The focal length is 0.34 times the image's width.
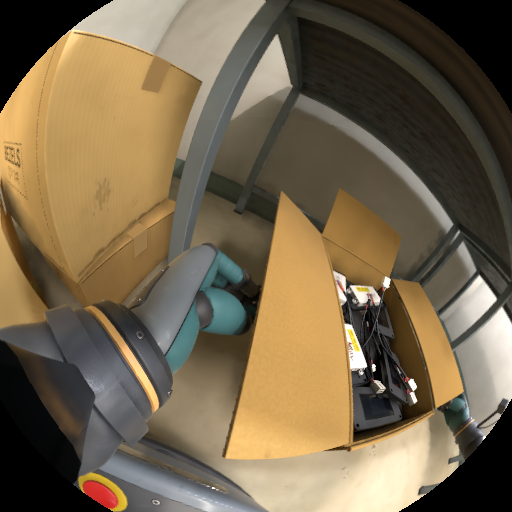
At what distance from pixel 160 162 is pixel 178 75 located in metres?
0.189

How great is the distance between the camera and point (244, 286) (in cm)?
16.8

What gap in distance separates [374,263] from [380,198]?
22.10 inches

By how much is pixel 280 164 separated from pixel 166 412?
39.68 inches

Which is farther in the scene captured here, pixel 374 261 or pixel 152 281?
pixel 374 261

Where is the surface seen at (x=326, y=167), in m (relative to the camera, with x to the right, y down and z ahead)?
(0.347, -0.436, 0.748)

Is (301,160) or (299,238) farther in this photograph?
(301,160)

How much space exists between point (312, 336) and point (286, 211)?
0.669 ft

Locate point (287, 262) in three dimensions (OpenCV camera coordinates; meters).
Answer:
(0.032, 0.007, 0.176)

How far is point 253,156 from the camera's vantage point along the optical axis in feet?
2.653

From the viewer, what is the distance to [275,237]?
0.621 feet

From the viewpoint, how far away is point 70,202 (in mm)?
123

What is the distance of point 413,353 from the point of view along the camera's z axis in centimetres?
24.1

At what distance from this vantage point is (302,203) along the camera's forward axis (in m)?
0.883

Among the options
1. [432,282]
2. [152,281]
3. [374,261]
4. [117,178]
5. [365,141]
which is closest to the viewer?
[152,281]

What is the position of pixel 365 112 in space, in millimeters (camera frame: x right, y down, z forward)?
(428, -561, 431)

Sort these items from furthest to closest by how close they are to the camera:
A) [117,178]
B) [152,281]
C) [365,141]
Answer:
[365,141] → [117,178] → [152,281]

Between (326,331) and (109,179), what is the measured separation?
1.139 feet

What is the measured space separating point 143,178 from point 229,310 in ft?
1.061

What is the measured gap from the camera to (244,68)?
0.157 metres

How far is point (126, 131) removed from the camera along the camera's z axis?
0.161 meters

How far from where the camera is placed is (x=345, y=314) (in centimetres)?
31.1

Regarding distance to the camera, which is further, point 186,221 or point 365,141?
point 365,141
